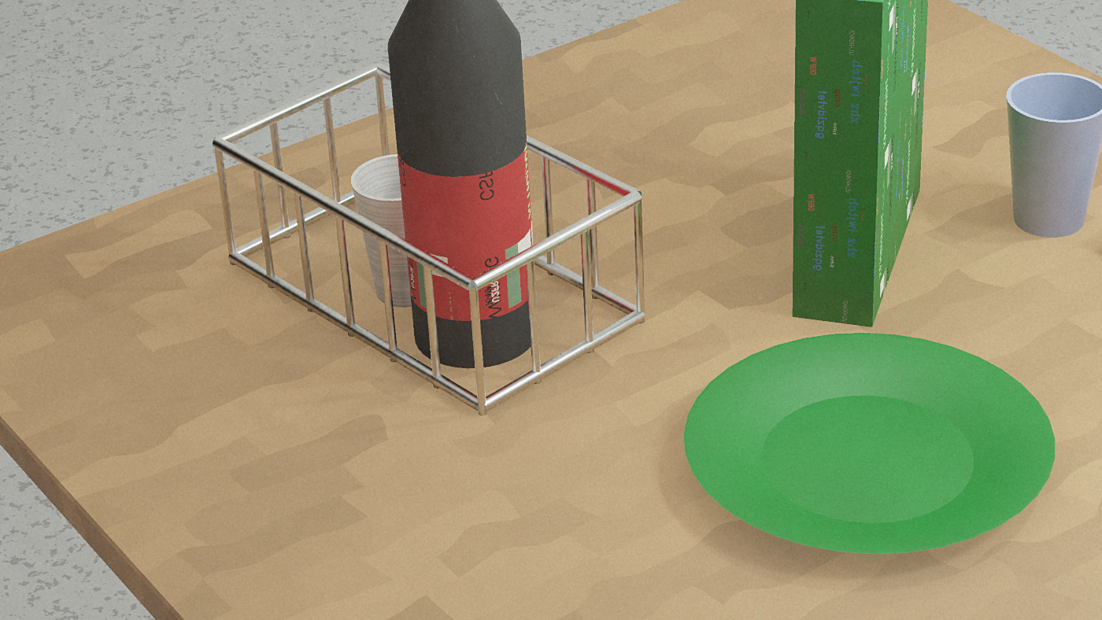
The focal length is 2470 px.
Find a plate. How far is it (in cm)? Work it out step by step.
Position in the image: (869, 443)
Edges: (684, 443), (1054, 443)
Size in pixels = 1054 − 684 = 370 px
Physical size ≈ 23.7 cm
Distance = focal length × physical size ÷ size in pixels = 2470 × 23.7 ÷ 370 = 158.2 cm
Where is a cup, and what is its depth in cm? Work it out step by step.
Position in the image: (1053, 150)
Edges: (1054, 72), (1054, 237)
Size in pixels = 237 − 72 = 165 px
Physical size ≈ 12.1 cm
Distance = focal length × physical size ÷ size in pixels = 2470 × 12.1 ÷ 165 = 181.1 cm
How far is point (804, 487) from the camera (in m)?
1.584
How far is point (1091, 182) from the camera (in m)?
1.810
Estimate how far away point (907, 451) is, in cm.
161.1
